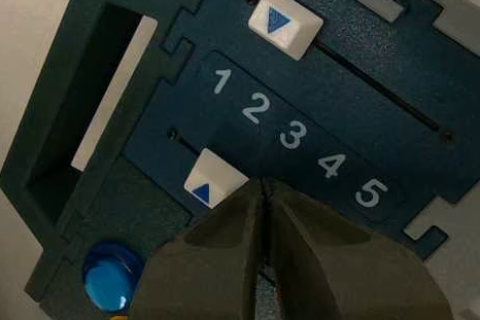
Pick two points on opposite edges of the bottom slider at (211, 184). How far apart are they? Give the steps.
Actual span: about 1.6 cm
Edges: (200, 200), (227, 163)
Apparent span = sqrt((227 - 200)^2 + (200 - 163)^2) = 46 px
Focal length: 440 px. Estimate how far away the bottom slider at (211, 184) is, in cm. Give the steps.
Depth = focal length * actual span / apparent span = 440 * 1.6 / 46 = 15.3 cm
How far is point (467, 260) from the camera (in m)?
0.132
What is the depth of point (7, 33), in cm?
29.4
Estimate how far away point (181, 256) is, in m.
0.084
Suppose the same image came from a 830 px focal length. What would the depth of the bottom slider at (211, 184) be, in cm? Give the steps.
Depth = focal length * actual span / apparent span = 830 * 1.6 / 46 = 28.9 cm
